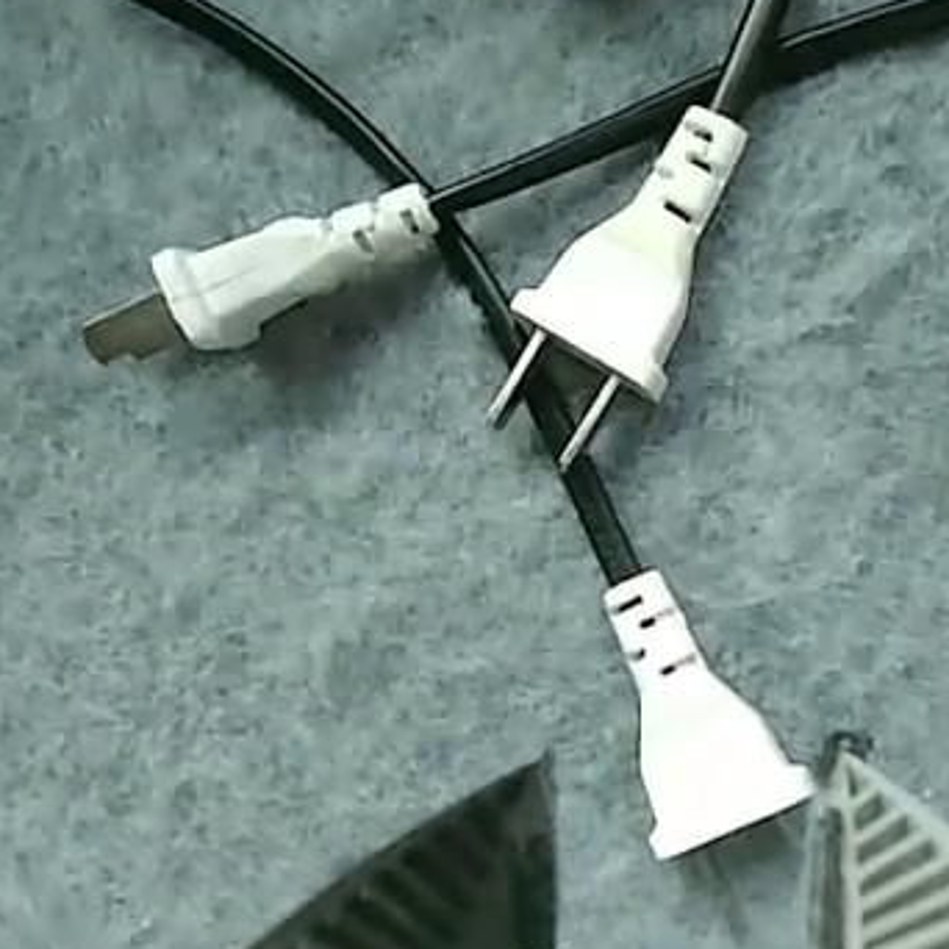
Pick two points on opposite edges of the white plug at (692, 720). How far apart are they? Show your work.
True size ≈ 3.8 cm
Edge pixels: (634, 579), (738, 830)
Apparent size = √((738 − 634)² + (830 − 579)²) = 272 px
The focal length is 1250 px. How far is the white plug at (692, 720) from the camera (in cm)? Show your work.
Depth = focal length × true size ÷ apparent size = 1250 × 3.8 ÷ 272 = 17.5 cm
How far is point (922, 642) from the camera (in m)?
0.177
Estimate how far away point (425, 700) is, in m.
0.192
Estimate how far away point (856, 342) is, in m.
0.178
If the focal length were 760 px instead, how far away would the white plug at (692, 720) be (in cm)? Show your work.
Depth = focal length × true size ÷ apparent size = 760 × 3.8 ÷ 272 = 10.6 cm
